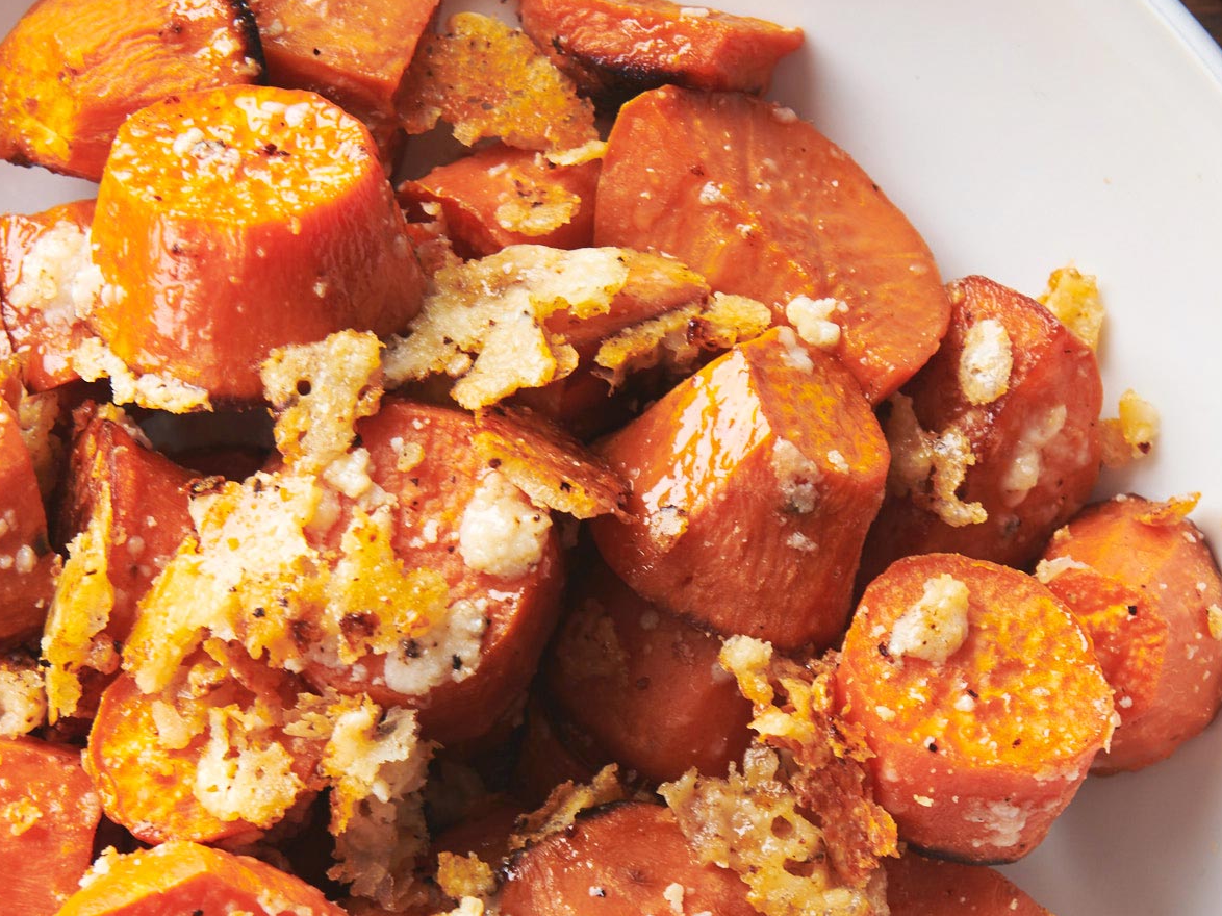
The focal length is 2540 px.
Q1. What is the Euclidean distance between pixel (435, 353) and the sweet potato slice at (777, 225)?
A1. around 5.3 cm

Q2. Which one is farther, camera-wise: pixel (406, 566) or pixel (763, 97)?
A2. pixel (763, 97)

Q3. What's the distance from my viewpoint to the sweet potato slice at (777, 225)?
A3. around 34.1 cm

Q4. Straight-line distance, pixel (709, 449) to pixel (763, 97)?
A4. around 6.8 cm

